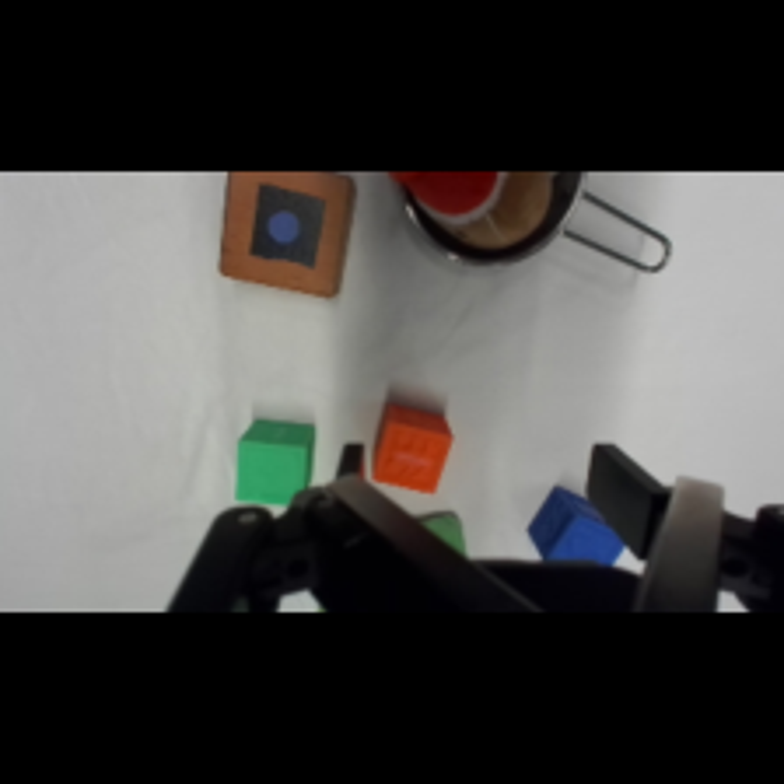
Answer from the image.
The green block at pixel (274, 460): how wide? Answer: 5.7cm
Let me know the depth of the green block at pixel (274, 460). Answer: 34.7cm
Find the distance between the red block at pixel (414, 446) and the camera. Answer: 34.3cm
